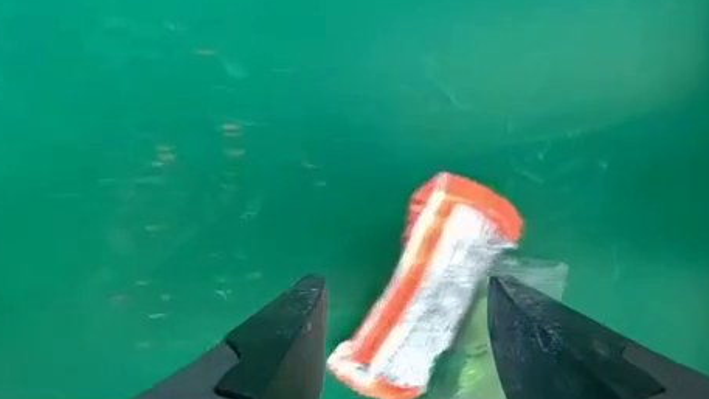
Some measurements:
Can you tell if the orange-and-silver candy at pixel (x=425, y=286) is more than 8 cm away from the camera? Yes
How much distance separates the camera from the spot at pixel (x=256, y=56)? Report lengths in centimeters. The camera is 17.0 cm from the spot at pixel (x=256, y=56).
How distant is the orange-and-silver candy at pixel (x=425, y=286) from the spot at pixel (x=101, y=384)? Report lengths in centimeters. approx 12.4 cm
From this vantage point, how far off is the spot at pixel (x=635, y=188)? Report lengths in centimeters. Somewhere near 17.8 cm.
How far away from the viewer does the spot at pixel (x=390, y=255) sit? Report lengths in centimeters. About 17.9 cm from the camera.
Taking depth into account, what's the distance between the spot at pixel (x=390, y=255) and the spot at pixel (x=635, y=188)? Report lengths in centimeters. They're about 9.2 cm apart.
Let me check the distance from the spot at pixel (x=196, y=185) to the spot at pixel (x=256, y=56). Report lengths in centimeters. It's about 4.8 cm.
